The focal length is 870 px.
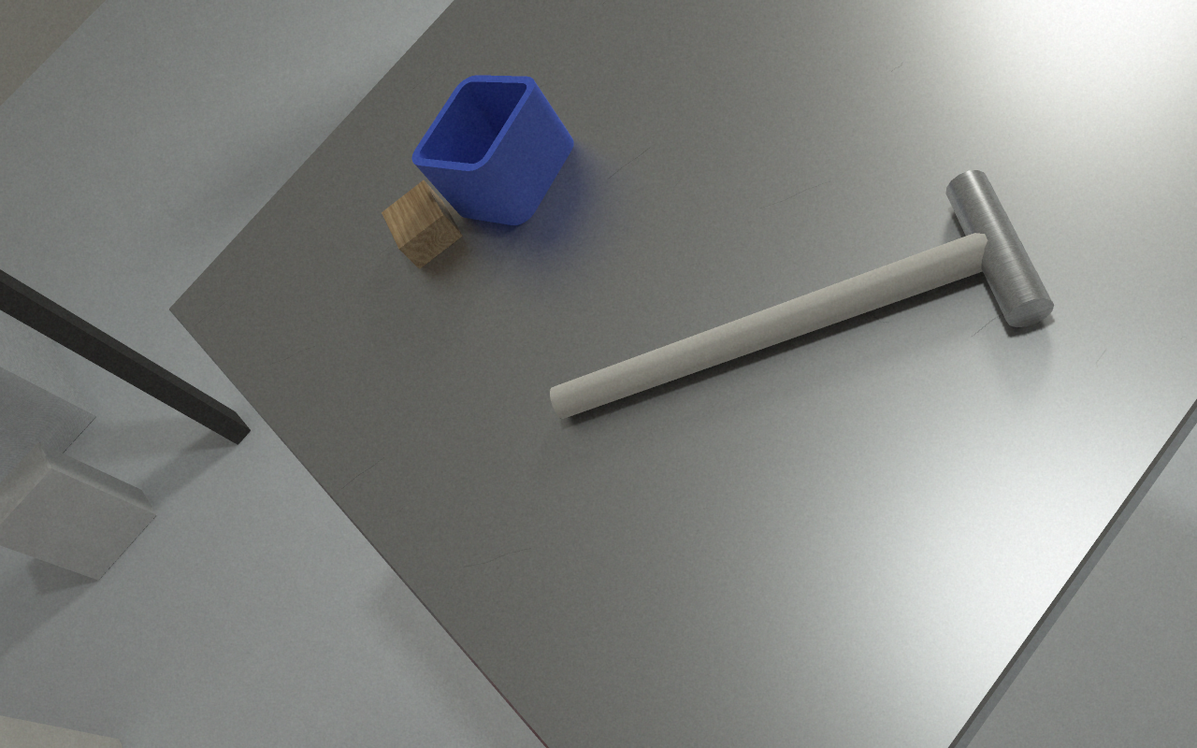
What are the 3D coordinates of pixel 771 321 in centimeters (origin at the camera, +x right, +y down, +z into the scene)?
(11.5, -3.5, 58.1)

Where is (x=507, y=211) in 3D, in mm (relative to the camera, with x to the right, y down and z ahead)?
(-80, -143, 770)

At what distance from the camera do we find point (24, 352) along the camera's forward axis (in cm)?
245.0

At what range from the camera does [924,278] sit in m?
0.551

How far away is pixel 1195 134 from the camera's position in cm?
54.0

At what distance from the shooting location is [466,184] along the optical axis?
75.6cm

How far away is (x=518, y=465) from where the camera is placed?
2.124 feet

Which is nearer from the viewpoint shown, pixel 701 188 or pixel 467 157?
pixel 701 188

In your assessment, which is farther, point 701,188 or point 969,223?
point 701,188

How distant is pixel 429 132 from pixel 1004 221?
48.8cm

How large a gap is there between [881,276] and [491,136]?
43.3 centimetres

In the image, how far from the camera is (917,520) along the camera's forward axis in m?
0.498

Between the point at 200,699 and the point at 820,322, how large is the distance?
64.53 inches

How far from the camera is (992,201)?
1.810 feet

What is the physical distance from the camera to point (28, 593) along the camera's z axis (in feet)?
7.072

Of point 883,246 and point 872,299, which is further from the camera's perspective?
point 883,246

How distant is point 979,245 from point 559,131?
0.391m

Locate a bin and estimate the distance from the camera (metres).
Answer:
(510,158), 0.744 metres
